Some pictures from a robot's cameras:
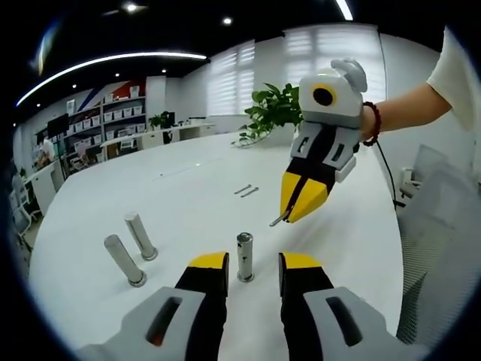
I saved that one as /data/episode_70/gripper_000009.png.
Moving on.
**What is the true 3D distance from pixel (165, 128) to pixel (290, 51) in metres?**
2.89 metres

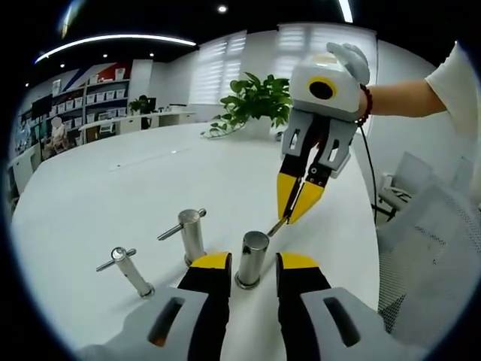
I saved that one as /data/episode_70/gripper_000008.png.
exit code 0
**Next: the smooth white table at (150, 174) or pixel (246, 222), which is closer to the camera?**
pixel (246, 222)

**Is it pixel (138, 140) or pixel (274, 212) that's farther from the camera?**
pixel (138, 140)

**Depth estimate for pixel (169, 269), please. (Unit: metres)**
0.13 metres

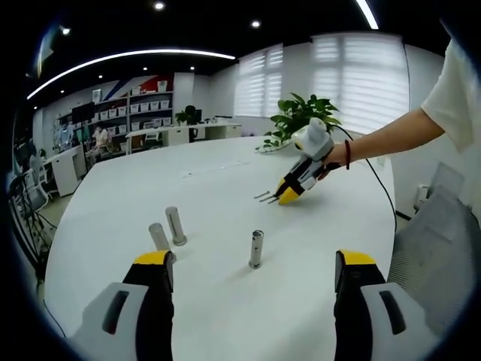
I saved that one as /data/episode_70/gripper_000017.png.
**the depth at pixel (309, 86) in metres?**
2.28 metres

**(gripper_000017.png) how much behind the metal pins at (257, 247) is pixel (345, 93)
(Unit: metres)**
1.65 metres

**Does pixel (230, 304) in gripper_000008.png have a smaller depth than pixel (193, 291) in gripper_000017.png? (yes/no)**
yes

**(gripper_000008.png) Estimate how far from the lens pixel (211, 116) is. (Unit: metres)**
3.27 metres

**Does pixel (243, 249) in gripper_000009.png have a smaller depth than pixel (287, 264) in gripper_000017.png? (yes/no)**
yes

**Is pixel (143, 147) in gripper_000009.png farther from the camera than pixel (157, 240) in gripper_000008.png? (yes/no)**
yes

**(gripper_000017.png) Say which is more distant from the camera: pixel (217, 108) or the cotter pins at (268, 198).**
pixel (217, 108)

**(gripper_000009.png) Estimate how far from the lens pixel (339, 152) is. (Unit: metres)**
0.15 metres

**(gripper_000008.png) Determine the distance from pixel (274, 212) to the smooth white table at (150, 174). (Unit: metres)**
0.28 metres

